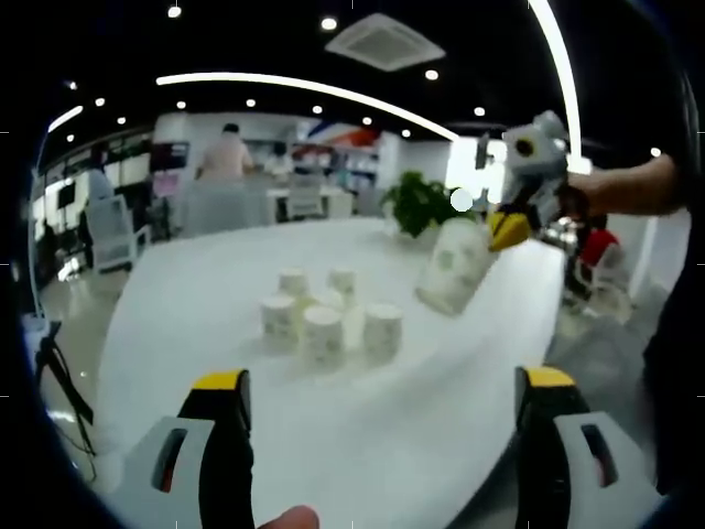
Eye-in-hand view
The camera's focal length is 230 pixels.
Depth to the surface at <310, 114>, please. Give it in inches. 177.2
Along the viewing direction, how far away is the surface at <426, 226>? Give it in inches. 34.2
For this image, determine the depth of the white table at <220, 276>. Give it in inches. 20.7
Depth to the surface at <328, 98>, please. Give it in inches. 176.1
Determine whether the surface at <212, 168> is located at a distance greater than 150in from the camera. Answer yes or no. No.
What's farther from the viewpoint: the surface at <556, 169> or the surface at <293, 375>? surface at <293, 375>
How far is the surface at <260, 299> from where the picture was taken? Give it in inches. 18.1
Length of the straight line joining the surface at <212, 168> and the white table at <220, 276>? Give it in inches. 80.3
